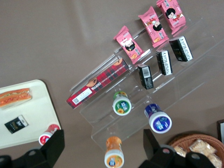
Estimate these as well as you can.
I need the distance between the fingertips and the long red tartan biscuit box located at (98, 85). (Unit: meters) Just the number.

0.29

